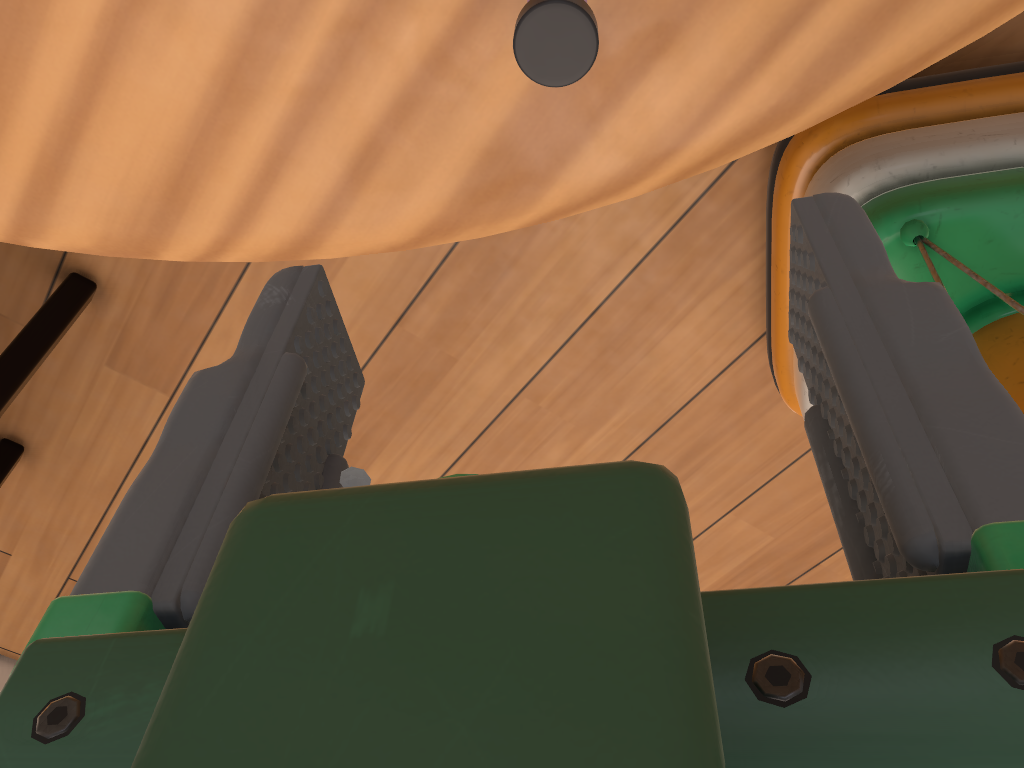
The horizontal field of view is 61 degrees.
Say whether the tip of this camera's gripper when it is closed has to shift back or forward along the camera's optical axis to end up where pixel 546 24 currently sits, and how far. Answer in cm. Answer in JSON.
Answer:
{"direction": "forward", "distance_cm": 11.8}

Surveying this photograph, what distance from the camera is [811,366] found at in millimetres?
140

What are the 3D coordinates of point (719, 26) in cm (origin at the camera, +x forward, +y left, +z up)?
(35.9, -8.7, 14.9)

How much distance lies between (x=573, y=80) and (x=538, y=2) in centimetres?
2.7

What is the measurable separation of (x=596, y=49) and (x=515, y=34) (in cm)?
2.7

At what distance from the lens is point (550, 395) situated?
4.775 feet

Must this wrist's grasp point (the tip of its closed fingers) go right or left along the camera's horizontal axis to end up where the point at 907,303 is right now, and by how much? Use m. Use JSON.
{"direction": "right", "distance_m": 0.044}

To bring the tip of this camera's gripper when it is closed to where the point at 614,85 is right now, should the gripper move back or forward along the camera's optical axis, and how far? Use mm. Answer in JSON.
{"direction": "forward", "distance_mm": 219}

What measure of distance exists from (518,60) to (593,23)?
0.088 ft

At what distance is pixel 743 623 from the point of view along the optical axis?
0.070m

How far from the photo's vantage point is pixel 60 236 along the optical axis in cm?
44.3

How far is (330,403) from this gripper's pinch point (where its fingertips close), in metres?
0.045

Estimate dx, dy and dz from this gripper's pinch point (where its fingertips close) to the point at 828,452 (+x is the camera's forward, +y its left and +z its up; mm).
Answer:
(-30, -38, -26)

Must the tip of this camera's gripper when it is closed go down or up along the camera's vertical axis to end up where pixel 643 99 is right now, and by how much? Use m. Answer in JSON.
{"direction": "up", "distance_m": 0.110}

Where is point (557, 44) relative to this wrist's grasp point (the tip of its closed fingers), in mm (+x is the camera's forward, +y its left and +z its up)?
(122, -6, 94)

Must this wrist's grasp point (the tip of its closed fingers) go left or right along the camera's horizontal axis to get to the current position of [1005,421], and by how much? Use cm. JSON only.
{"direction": "right", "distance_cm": 4.6}

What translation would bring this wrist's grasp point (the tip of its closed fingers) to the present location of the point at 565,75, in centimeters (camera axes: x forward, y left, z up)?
(12.8, -0.9, 8.7)

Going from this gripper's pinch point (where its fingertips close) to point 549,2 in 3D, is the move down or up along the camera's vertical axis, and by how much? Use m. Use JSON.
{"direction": "up", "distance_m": 0.105}

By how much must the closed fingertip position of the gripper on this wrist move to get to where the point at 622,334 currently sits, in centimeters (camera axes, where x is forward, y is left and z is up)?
(121.2, -16.7, 6.3)

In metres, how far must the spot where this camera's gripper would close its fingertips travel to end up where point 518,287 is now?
1.174
